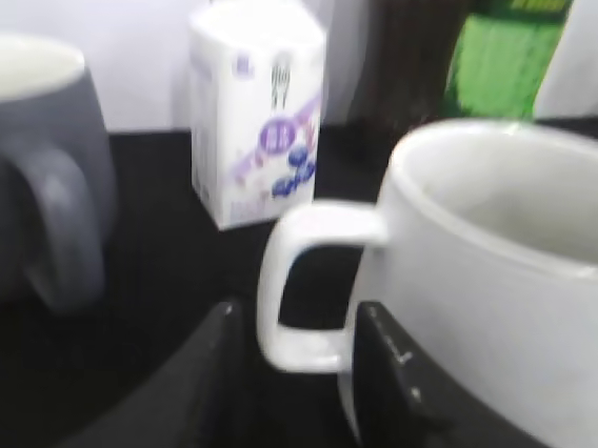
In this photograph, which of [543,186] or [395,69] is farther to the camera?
[395,69]

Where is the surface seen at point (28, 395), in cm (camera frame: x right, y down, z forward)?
(-8.7, 5.6, 17.0)

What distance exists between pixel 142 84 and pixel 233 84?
0.453 feet

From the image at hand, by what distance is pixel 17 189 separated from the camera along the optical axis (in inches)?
6.67

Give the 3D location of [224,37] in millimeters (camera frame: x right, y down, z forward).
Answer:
(-32, -81, 222)

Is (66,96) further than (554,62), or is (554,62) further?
(554,62)

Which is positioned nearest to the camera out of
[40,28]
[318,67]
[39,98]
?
[39,98]

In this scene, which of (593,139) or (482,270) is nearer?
(482,270)

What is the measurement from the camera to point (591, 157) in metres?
0.166

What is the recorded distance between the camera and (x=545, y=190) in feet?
0.575

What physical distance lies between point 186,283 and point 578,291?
0.154 meters

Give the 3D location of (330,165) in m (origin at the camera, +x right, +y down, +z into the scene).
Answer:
(0.020, -0.038, 0.333)

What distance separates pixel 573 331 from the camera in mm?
118

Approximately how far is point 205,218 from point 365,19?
192 mm

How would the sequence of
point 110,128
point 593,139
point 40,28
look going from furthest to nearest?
1. point 593,139
2. point 110,128
3. point 40,28

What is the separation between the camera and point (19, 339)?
18.9cm

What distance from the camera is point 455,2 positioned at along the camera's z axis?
0.937ft

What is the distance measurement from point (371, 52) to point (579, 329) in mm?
236

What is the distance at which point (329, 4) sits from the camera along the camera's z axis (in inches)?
13.63

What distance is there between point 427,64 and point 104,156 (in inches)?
7.63

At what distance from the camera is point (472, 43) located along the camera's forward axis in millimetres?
316

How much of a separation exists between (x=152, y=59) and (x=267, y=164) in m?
0.138

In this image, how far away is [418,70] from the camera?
1.002 feet
